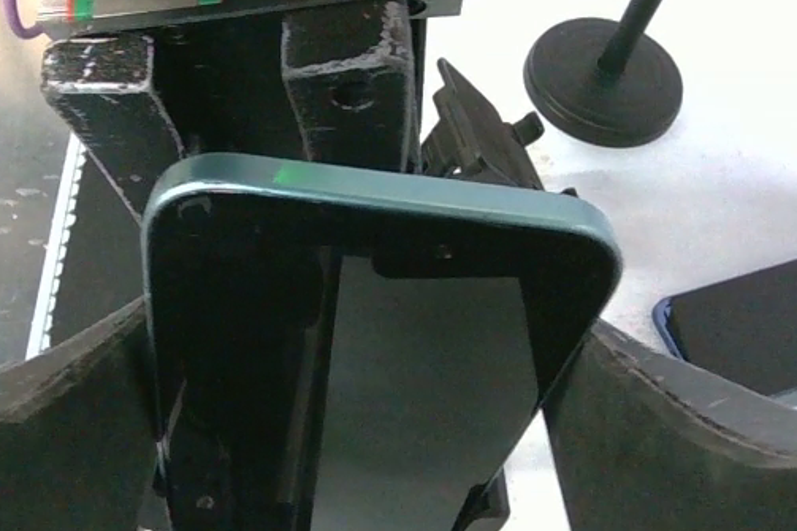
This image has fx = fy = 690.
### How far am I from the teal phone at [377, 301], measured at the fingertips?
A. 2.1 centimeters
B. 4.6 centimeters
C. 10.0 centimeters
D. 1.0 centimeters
B. 4.6 centimeters

